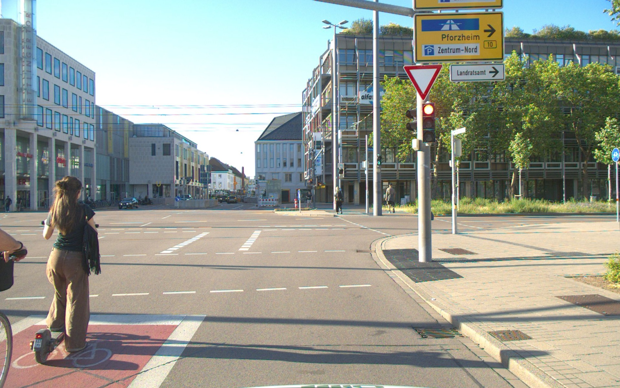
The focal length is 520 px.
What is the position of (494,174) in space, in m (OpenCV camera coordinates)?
(23.58, -2.03, 68.48)

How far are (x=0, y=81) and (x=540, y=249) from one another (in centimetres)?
6492

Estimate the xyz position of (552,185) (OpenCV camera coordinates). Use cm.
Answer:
(3346, -73, 7360)

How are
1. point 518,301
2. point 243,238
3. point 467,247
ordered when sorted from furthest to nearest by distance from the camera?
point 243,238 → point 467,247 → point 518,301

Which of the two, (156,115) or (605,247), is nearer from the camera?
(605,247)

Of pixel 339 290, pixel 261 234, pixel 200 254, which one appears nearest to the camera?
pixel 339 290

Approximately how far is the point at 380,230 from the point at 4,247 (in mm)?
18119

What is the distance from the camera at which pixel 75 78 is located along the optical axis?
78.3m

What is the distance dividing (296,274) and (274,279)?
2.15ft

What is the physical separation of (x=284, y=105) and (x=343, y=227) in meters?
14.6

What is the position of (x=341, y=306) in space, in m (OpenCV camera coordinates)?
(0.35, 1.47, 6.96)

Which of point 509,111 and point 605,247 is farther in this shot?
point 509,111

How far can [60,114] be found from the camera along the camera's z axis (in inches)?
2859

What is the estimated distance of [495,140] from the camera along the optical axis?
58.8 m

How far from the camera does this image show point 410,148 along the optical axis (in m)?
68.4

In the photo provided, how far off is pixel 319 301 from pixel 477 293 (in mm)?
2348

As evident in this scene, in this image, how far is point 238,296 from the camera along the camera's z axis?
7.58m

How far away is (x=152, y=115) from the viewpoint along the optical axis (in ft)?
118

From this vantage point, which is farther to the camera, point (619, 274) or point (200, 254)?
point (200, 254)

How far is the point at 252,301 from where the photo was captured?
7253mm

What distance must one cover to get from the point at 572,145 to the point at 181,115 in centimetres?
5468

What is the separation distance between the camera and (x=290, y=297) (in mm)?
7501

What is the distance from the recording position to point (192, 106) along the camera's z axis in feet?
110
